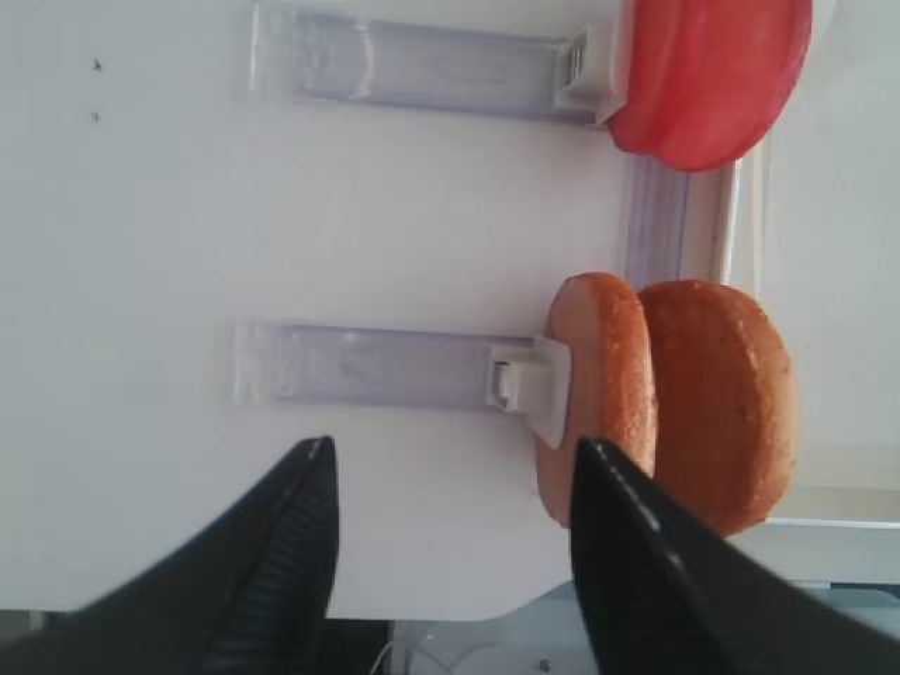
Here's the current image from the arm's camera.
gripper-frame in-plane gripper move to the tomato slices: 9 cm right, 6 cm up.
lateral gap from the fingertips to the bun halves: 8 cm right.
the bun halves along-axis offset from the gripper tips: 11 cm.
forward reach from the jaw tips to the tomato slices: 14 cm.
